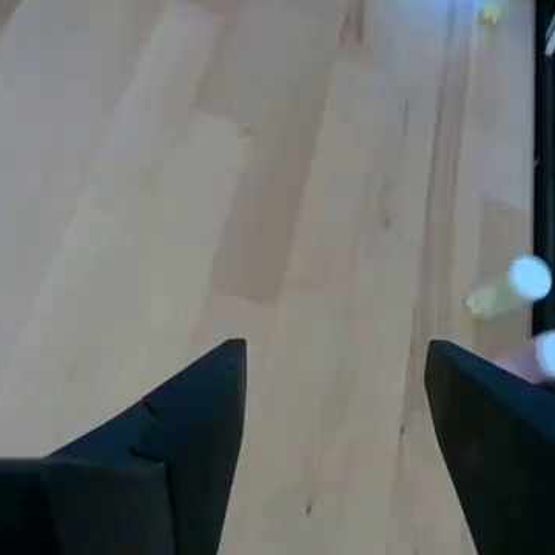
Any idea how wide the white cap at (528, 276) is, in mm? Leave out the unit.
27
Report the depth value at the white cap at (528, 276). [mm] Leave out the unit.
305
